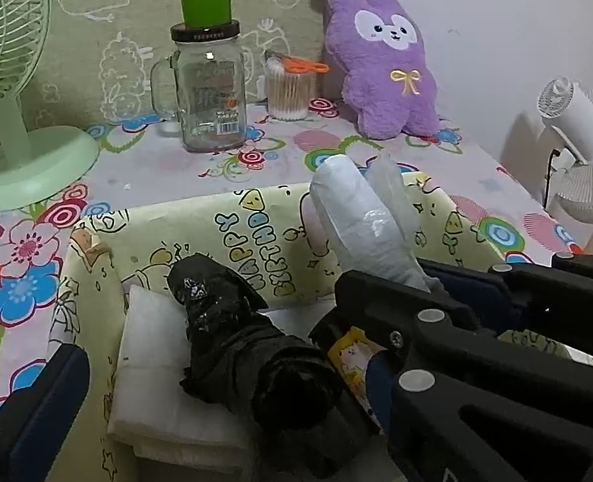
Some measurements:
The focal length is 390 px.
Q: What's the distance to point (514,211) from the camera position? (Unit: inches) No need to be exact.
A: 15 in or so.
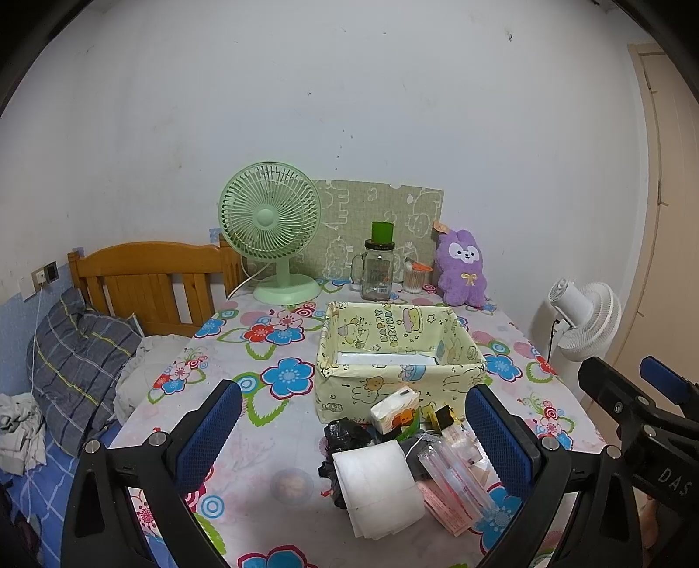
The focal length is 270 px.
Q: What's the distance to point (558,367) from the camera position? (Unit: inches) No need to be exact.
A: 38 in or so.
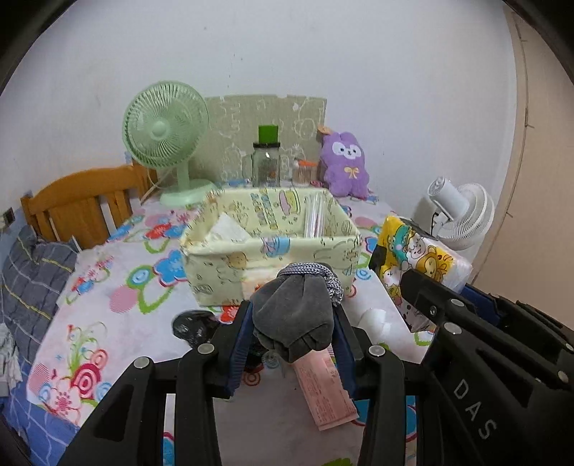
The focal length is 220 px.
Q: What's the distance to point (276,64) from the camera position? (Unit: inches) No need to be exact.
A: 19 in or so.
